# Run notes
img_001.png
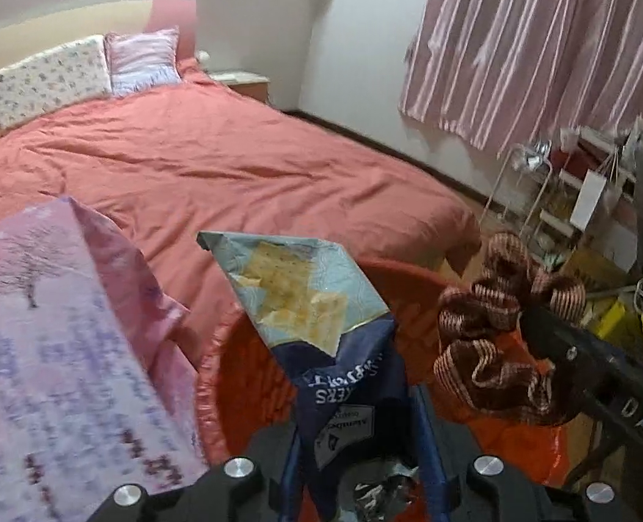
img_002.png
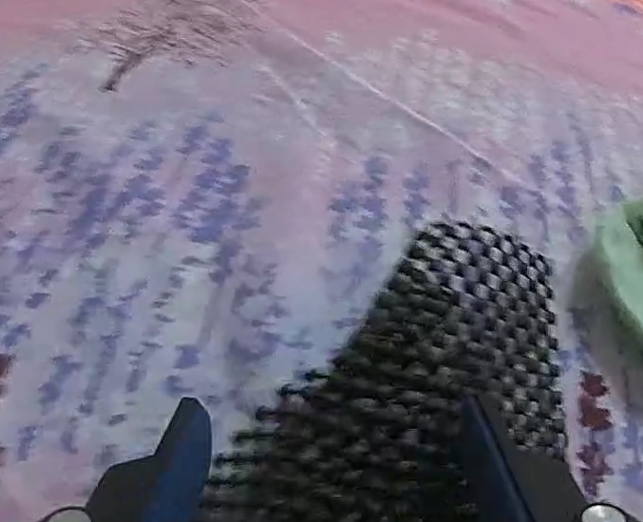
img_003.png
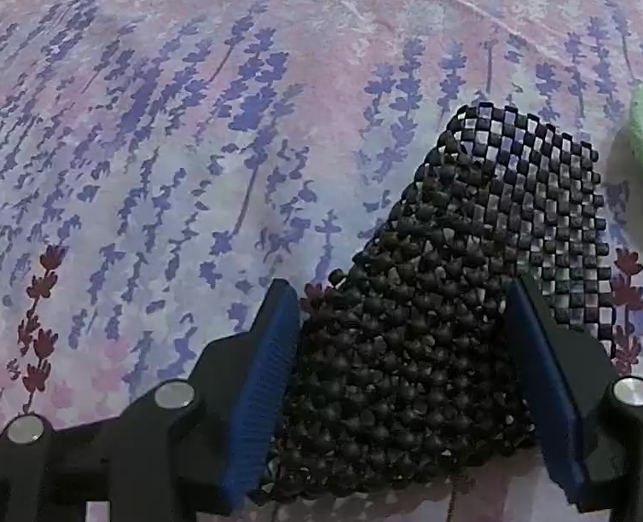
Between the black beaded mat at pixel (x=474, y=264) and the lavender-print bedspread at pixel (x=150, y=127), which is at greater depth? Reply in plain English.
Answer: For the black beaded mat at pixel (x=474, y=264) versus the lavender-print bedspread at pixel (x=150, y=127), the deeper object is the lavender-print bedspread.
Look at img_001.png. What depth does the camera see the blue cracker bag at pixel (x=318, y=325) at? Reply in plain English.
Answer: Seen from the camera, the blue cracker bag at pixel (x=318, y=325) lies at a depth of 0.11 m.
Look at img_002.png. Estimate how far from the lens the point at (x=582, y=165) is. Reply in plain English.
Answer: The depth of the point at (x=582, y=165) is 0.23 m.
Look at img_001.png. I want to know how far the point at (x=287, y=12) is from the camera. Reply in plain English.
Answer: From where the picture was taken, the point at (x=287, y=12) is about 2.38 m away.
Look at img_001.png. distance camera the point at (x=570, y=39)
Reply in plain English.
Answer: The point at (x=570, y=39) is at a depth of 1.51 m.
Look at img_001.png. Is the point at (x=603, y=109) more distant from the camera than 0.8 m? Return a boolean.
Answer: True
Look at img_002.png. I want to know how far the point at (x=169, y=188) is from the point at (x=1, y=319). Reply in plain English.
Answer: From the point at (x=169, y=188) to the point at (x=1, y=319) it is 0.08 m.
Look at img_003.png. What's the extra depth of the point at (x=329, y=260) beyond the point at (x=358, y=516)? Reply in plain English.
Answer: Taking the point at (x=358, y=516) as the reference, the point at (x=329, y=260) is farther away by 0.03 m.
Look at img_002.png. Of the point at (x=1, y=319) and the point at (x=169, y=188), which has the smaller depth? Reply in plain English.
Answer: Weighing the point at (x=1, y=319) against the point at (x=169, y=188) for camera distance, the nearer is the point at (x=1, y=319).
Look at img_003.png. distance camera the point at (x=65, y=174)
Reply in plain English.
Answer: The camera depth at the point at (x=65, y=174) is 0.17 m.
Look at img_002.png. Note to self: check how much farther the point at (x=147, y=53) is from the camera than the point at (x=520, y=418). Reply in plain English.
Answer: The front-to-back separation from the point at (x=520, y=418) back to the point at (x=147, y=53) is 0.15 m.
